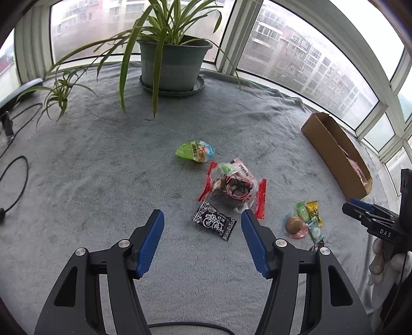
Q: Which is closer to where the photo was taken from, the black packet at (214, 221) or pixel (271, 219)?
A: the black packet at (214, 221)
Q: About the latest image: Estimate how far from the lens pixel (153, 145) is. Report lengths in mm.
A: 216 mm
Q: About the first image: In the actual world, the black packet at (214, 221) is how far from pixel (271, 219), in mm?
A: 87 mm
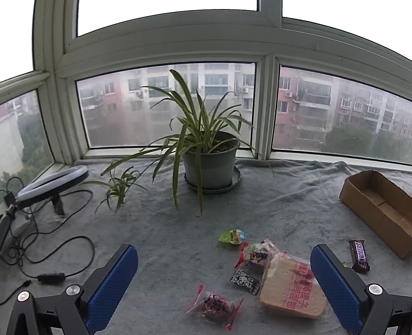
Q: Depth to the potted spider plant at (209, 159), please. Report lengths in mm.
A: 450 mm
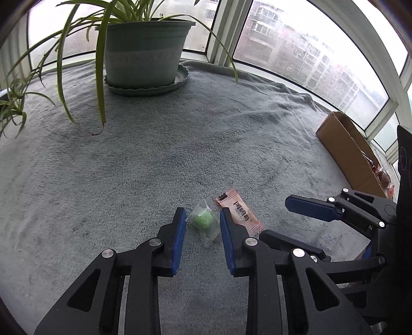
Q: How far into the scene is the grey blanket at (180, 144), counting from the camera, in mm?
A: 165 mm
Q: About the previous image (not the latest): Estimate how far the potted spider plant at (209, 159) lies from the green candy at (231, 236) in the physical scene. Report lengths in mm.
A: 171 mm
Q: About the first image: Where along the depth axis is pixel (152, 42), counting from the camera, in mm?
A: 187 mm
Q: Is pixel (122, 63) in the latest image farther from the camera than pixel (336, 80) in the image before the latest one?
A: nope
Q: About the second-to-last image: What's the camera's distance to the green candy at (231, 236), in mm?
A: 362 mm
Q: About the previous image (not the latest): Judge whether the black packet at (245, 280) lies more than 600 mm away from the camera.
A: nope
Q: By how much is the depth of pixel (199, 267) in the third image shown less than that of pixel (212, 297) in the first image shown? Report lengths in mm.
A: 23 mm
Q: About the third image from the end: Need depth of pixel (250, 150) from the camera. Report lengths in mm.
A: 258 mm
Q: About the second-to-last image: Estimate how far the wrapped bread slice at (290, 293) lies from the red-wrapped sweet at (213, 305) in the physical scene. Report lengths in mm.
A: 109 mm
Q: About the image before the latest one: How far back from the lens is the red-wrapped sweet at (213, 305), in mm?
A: 235 mm
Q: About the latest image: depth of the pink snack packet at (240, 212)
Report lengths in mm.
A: 132 mm
